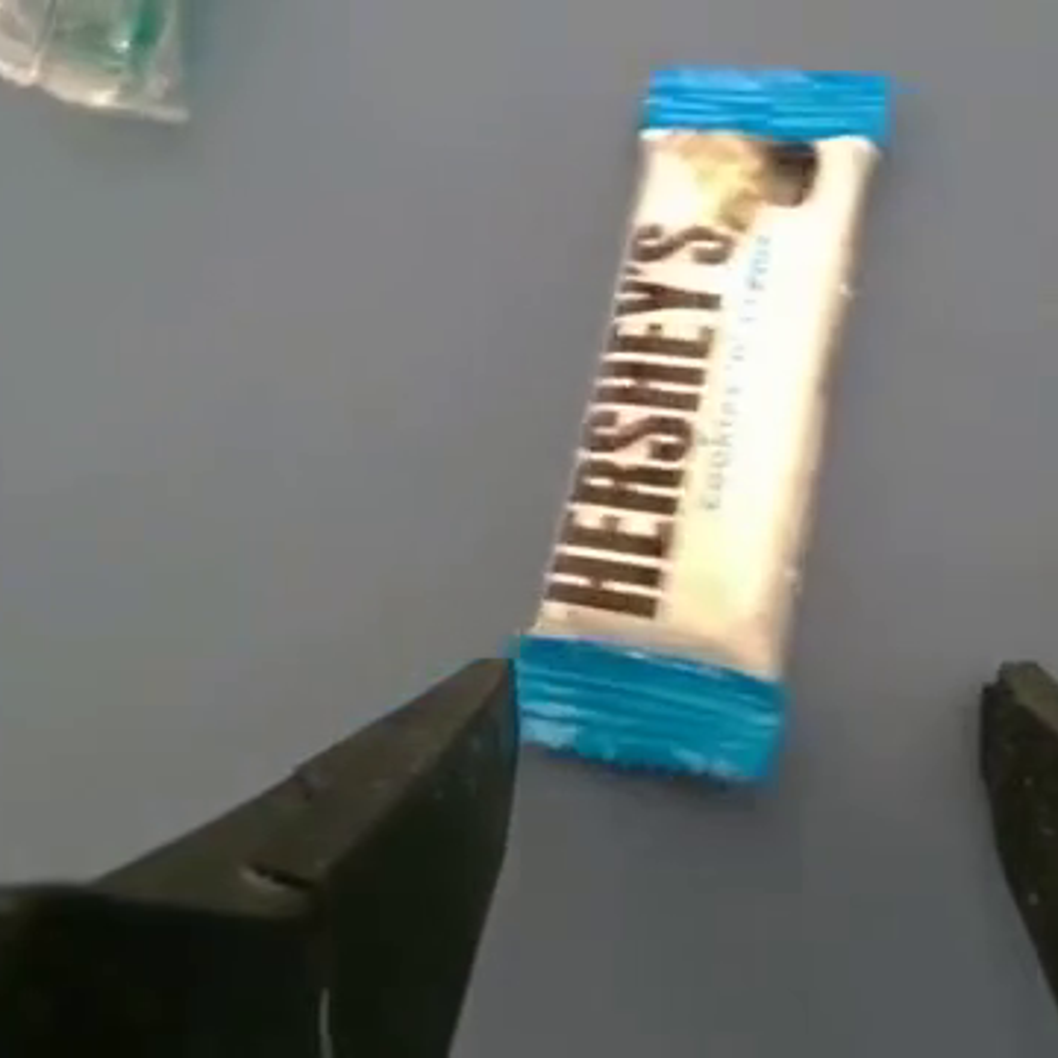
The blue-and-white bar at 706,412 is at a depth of 12 centimetres.
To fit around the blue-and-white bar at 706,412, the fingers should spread 3 centimetres.
